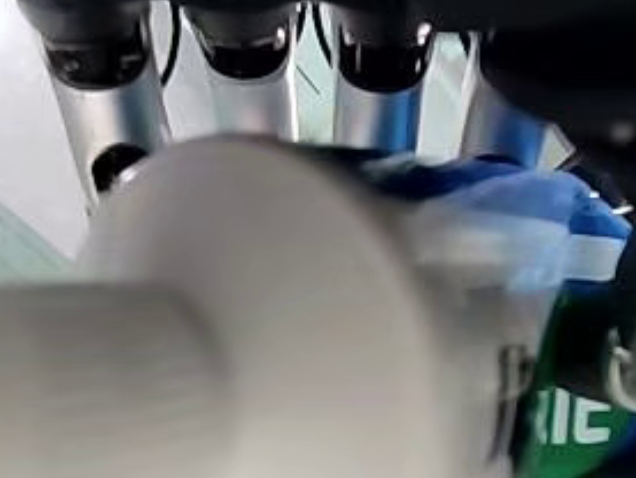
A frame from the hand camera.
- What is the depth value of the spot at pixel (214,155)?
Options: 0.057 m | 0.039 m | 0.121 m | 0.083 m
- 0.083 m
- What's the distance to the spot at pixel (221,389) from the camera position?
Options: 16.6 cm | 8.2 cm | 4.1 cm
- 8.2 cm
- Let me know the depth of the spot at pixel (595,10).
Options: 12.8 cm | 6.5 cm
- 6.5 cm
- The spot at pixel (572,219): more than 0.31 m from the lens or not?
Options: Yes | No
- No
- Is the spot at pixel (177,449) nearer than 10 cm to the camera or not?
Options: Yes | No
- Yes
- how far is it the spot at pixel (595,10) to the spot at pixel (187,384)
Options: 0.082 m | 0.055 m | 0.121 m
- 0.055 m
